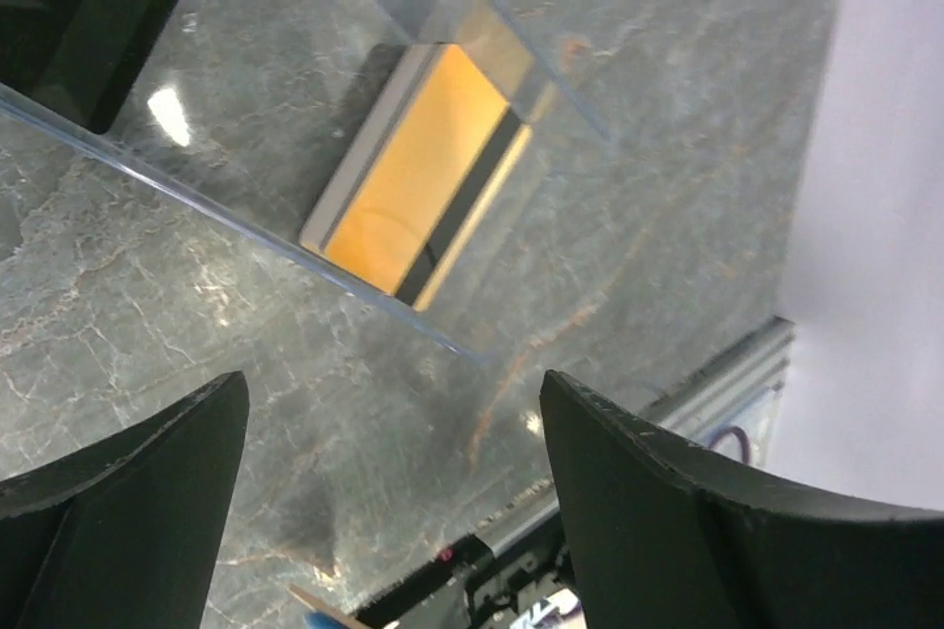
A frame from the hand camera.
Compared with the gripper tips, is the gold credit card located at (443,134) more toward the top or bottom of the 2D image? top
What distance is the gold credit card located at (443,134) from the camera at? 20.4cm
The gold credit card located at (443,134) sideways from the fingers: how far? right: 1.8cm
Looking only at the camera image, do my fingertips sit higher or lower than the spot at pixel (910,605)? higher
